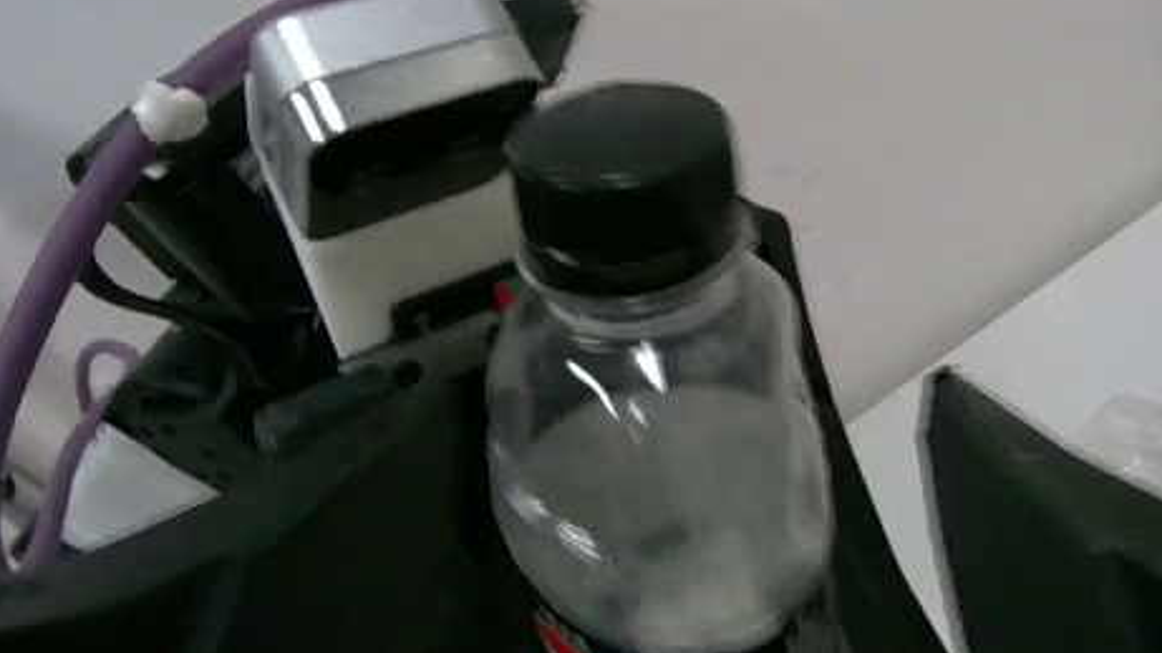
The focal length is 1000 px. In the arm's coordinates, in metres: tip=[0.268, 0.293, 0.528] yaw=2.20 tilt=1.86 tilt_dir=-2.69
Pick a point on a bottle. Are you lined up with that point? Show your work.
Bottle: pixel (661, 500)
Where the gripper would land if it went straight down: (691, 398)
Offset right in the image ≈ -0.008 m
Offset up in the image ≈ -0.011 m
Image right, in the arm's axes = (cos(yaw), sin(yaw)) = (cos(2.20), sin(2.20)) = (-0.589, 0.808)
Image up, in the arm's axes = (-sin(yaw), cos(yaw)) = (-0.808, -0.589)
Move = offset right × image right + offset up × image up = -0.008 × (-0.589, 0.808) + (-0.011) × (-0.808, -0.589) = (0.014, 0.000) m
Goal = tip + move = (0.268, 0.293) + (0.014, 0.000) = (0.282, 0.293) m
Distance to move = √(0.014² + 0.000²) = 0.014 m
Lined up (within 0.02 m)? 0.014 < 0.02, so yes
